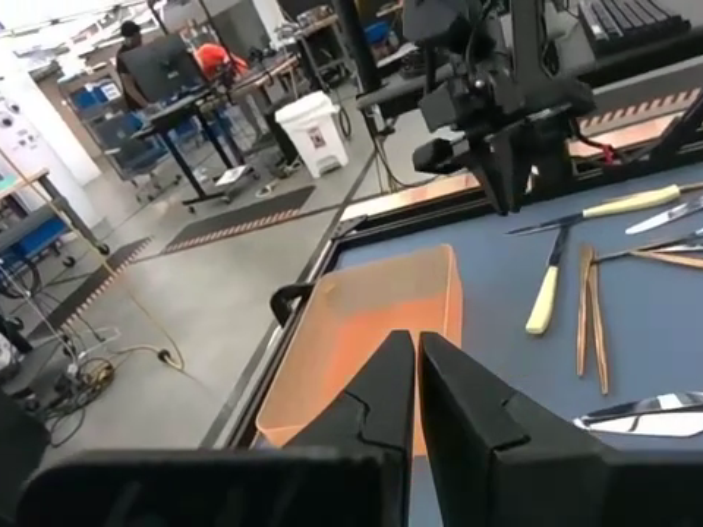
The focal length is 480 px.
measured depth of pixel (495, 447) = 0.06 m.
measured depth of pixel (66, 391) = 2.72 m.
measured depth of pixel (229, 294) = 2.99 m.
